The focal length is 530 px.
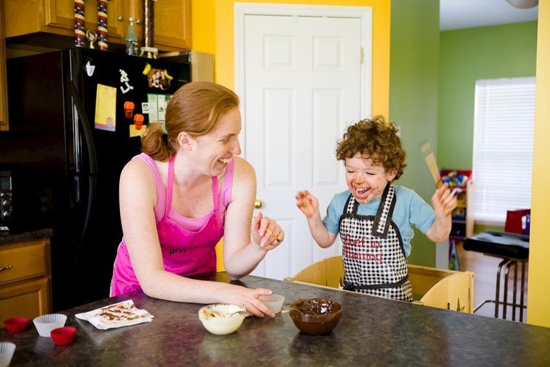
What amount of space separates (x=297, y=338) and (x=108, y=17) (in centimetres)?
266

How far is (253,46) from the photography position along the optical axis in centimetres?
354

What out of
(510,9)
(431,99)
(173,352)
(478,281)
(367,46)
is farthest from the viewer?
(510,9)

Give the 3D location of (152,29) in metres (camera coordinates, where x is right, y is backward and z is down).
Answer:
(-0.79, -3.41, -0.99)

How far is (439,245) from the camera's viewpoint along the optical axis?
15.8 feet

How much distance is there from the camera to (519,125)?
7.55m

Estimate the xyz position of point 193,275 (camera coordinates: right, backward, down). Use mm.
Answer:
(-275, -1785, 310)

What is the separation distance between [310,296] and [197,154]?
0.55m

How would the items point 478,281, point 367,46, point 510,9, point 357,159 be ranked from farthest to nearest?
point 510,9 > point 478,281 > point 367,46 > point 357,159

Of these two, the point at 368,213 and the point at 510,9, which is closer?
the point at 368,213

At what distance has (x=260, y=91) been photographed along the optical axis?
358 cm

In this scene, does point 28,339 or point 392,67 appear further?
point 392,67

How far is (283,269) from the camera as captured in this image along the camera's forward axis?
12.1 feet

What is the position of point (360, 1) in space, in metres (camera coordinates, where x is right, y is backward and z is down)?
(0.58, -3.61, -1.24)

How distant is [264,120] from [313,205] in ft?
5.54

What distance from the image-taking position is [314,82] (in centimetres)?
359

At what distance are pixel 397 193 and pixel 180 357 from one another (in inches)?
50.8

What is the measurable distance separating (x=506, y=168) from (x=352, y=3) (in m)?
5.09

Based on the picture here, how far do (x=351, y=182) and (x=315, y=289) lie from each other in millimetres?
600

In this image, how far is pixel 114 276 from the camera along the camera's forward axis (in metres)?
1.80

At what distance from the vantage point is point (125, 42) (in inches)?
131

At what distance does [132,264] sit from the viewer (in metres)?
1.62

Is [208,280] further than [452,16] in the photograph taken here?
No
